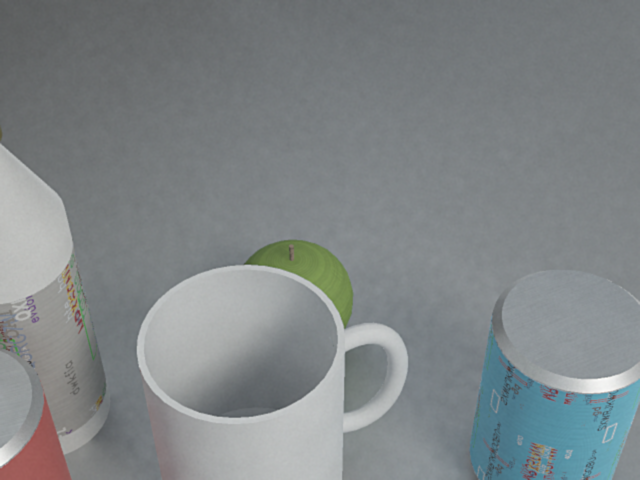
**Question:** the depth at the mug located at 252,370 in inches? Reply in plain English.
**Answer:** Looks like 20.7 in.

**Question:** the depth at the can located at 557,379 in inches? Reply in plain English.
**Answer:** Looks like 16.9 in.

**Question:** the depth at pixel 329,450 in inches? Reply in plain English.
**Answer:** Looks like 18.1 in.

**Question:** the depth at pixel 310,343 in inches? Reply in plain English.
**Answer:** Looks like 19.4 in.

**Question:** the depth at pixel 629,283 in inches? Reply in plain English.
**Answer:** Looks like 24.4 in.

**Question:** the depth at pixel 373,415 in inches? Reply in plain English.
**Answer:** Looks like 20.1 in.

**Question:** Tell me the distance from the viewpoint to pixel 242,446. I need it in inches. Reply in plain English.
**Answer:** Approximately 16.6 in.

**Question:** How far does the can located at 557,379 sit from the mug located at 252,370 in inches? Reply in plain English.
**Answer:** roughly 6.6 in

